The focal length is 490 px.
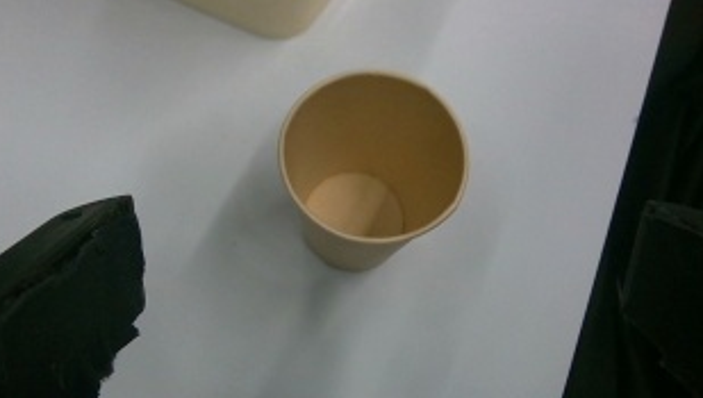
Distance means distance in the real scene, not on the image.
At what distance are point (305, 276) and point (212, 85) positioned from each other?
0.413 ft

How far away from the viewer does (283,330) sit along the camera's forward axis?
23.5 centimetres

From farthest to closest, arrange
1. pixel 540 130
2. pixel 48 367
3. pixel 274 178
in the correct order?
pixel 540 130, pixel 274 178, pixel 48 367

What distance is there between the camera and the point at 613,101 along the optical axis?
306 millimetres

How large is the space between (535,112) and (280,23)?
160mm

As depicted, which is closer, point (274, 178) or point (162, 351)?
point (162, 351)

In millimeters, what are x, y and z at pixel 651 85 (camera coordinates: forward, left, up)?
(338, -203, 77)

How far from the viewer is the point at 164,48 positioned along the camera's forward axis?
29.1 centimetres

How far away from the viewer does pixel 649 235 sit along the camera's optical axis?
0.280ft

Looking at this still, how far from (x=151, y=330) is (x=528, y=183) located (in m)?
0.212

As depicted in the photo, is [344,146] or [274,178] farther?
[274,178]

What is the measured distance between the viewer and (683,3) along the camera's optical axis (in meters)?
0.406

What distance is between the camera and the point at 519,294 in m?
0.254

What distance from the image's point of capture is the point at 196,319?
0.765ft

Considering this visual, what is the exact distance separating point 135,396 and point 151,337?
26mm

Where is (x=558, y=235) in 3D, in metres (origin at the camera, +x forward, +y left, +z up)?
(0.269, -0.111, -0.020)

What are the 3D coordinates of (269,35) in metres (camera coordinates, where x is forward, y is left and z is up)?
(0.296, 0.050, 0.099)

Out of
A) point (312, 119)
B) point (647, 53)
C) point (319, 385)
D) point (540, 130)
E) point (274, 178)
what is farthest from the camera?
point (647, 53)

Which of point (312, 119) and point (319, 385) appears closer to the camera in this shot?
point (312, 119)

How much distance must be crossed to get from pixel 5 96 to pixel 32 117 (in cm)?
2.2

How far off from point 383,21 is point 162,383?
24.2 cm

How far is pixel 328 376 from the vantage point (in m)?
0.230

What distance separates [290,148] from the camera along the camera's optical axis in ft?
0.641
